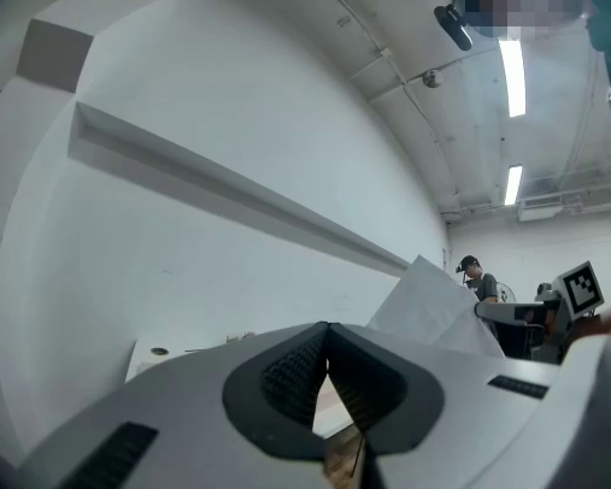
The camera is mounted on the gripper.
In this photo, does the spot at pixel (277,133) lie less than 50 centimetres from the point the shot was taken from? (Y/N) N
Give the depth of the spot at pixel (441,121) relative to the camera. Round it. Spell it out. one hundred seventy-six centimetres
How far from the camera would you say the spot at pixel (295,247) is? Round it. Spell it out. one hundred five centimetres
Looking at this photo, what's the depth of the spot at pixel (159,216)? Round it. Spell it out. sixty-three centimetres
